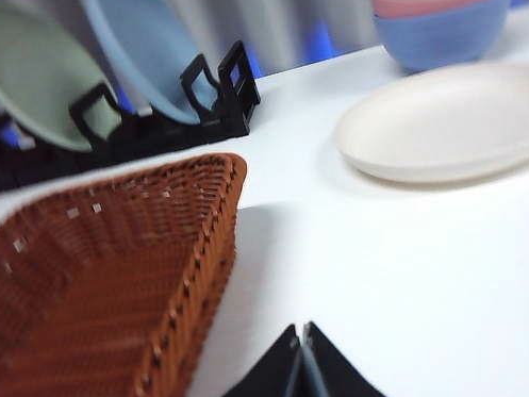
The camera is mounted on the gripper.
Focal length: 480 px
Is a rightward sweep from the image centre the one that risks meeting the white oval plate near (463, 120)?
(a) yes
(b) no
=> a
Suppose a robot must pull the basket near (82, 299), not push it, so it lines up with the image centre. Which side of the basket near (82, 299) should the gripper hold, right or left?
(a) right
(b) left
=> a
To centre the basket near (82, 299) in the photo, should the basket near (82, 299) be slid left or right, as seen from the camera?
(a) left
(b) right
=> b
